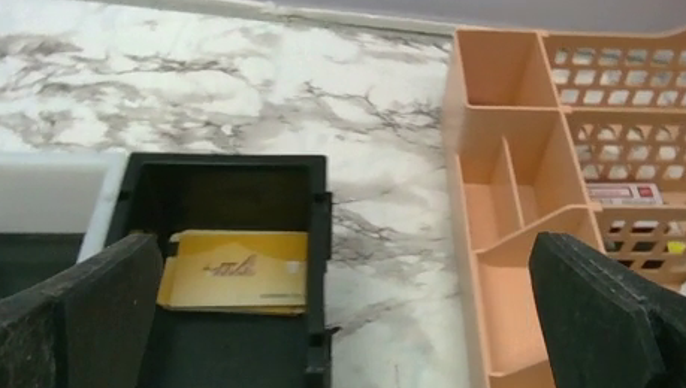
Seen from the camera, of the spot at <570, 293> and the spot at <559, 227> the further one is the spot at <559, 227>.
The distance from the camera to the spot at <195, 326> is 40.8 centimetres.
Relative to the camera, the spot at <422, 79> sits at a depth of 55.9 centimetres.
Looking through the camera, the spot at <591, 321> is about 11.3 centimetres away.
The spot at <625, 63> is at a depth of 48.0 centimetres.
